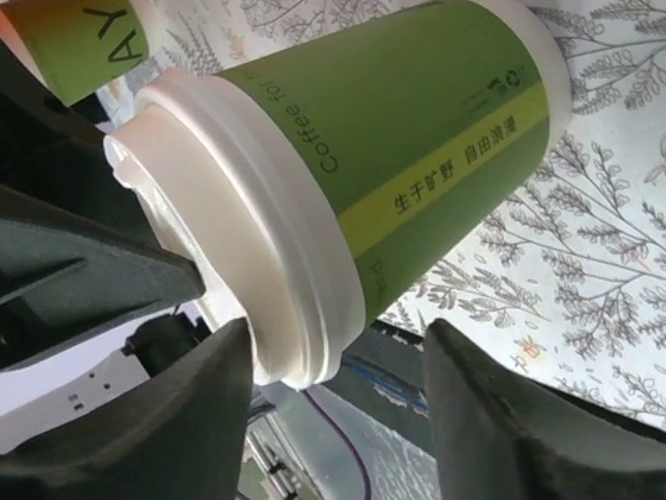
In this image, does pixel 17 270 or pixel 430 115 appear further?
pixel 17 270

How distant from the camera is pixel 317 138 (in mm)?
138

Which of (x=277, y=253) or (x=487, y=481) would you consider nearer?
(x=487, y=481)

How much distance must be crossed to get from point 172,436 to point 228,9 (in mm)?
314

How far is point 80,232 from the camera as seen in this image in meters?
0.179

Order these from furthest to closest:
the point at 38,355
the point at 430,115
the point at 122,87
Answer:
the point at 122,87
the point at 38,355
the point at 430,115

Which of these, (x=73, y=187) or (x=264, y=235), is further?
(x=73, y=187)

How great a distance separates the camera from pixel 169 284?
18.5 centimetres

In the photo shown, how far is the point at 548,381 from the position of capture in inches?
11.07

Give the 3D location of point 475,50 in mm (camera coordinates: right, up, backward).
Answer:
(39, 55, -166)

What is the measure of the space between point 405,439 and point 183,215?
15.94 inches

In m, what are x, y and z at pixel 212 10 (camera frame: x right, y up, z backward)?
(-0.072, 0.145, -0.364)

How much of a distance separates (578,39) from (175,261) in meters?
0.134

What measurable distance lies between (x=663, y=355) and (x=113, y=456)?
0.204m

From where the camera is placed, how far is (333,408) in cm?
64.1

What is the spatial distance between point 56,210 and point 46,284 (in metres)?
0.026

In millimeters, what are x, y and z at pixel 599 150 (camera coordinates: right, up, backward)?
(83, 31, -187)

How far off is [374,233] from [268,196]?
0.094 feet

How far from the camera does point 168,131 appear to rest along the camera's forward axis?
13.5 cm

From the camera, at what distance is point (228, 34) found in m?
0.364

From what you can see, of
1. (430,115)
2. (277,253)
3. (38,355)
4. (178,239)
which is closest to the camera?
(277,253)

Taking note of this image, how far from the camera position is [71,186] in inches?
8.70

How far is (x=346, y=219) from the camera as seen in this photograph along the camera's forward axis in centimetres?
13.8
